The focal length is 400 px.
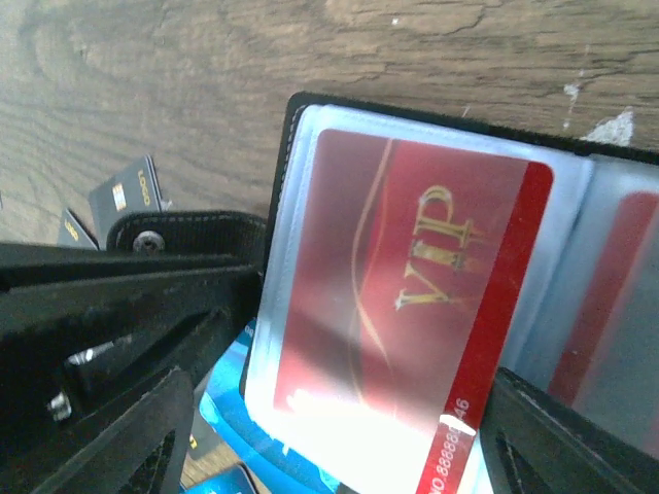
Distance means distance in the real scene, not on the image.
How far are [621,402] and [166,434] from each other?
9.3cm

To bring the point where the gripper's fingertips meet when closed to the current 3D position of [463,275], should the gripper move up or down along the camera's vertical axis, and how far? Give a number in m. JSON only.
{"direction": "up", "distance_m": 0.028}

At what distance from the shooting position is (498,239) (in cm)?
8.1

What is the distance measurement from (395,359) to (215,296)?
0.181ft

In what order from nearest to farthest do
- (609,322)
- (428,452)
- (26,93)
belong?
(609,322)
(428,452)
(26,93)

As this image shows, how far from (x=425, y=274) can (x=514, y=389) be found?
3.0 cm

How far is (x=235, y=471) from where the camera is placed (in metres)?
0.158

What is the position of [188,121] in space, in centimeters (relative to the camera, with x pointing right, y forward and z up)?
(-5.4, 15.6, 4.9)

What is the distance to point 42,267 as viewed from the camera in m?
0.102

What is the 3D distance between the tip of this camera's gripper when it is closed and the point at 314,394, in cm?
2.0

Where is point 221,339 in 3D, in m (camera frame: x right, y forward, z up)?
(-0.033, 0.126, -0.029)

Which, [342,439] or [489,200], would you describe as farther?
[342,439]

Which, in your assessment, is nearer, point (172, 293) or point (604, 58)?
point (604, 58)

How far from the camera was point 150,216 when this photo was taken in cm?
12.4

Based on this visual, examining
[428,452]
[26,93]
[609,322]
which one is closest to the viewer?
[609,322]

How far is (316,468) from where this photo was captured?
0.132 meters

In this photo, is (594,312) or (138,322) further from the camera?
(138,322)

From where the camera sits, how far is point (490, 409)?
0.304 feet

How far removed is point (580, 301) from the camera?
0.253 ft

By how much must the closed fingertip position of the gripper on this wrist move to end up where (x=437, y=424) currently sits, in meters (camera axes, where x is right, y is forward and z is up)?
(0.024, -0.001, -0.007)

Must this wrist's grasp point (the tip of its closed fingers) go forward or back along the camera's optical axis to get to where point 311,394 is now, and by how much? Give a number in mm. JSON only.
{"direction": "forward", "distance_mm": 18}

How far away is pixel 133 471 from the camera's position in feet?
0.256

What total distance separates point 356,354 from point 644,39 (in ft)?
0.300

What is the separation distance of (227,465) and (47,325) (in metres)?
0.111

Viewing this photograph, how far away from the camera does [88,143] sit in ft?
0.655

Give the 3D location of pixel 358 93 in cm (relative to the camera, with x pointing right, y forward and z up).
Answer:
(0.9, 11.4, 4.4)

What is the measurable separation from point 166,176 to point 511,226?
13.8 centimetres
